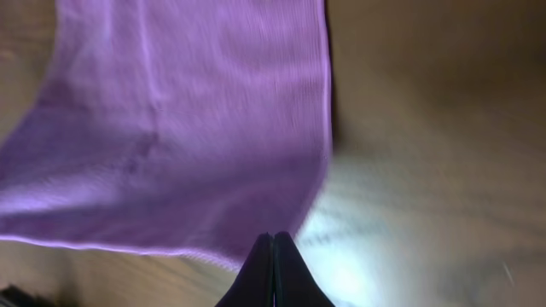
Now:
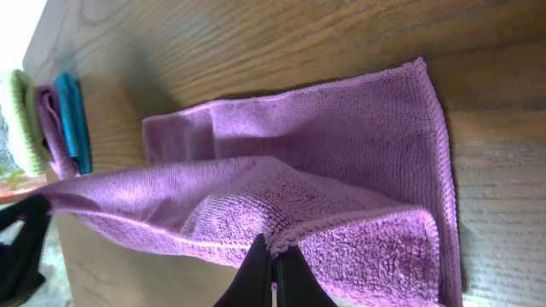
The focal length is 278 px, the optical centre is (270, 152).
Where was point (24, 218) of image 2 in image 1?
out of view
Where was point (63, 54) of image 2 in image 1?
out of view
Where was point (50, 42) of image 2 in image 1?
out of view
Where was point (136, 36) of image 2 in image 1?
out of view
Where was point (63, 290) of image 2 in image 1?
out of view
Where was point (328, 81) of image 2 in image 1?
out of view
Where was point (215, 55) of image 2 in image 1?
out of view
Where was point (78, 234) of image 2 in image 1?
out of view
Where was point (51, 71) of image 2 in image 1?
out of view
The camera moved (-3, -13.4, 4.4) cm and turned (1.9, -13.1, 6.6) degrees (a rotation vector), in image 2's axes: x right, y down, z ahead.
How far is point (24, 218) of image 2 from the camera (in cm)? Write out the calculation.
Match in image 1: out of view, so can't triangulate
Depth ≈ 22.1 cm
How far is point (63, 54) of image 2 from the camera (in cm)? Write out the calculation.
Match in image 1: out of view, so can't triangulate
Depth ≈ 48.1 cm
